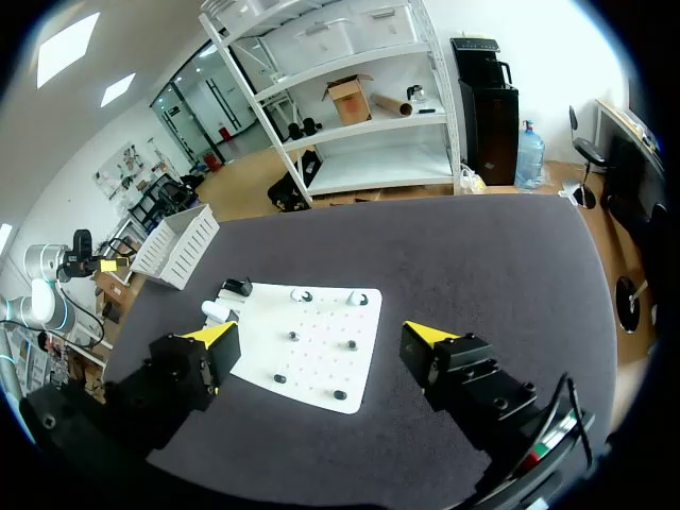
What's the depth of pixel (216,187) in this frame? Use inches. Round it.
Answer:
130 inches
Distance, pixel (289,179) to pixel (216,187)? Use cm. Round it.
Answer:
205 centimeters
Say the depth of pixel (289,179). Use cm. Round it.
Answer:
193 centimeters
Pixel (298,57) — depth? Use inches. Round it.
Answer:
48 inches
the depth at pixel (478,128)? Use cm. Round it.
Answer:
102 centimeters
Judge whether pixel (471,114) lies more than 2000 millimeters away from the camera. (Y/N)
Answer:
N
